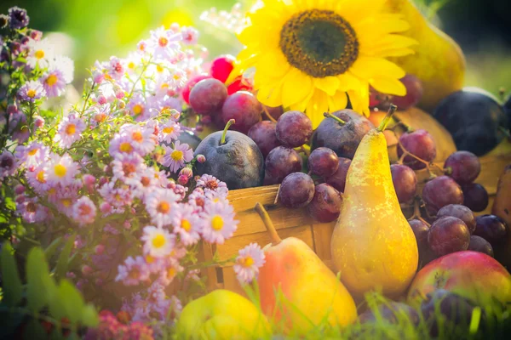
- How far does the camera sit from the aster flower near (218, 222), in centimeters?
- 45 centimetres
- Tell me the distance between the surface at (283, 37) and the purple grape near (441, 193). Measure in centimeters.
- 19 centimetres
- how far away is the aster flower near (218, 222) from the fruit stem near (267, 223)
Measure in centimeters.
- 7 centimetres
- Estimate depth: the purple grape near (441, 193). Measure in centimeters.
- 58 centimetres
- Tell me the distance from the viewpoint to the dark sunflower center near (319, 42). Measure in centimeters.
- 63 centimetres
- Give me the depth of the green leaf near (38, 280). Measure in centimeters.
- 41 centimetres
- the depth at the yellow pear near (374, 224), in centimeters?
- 49 centimetres
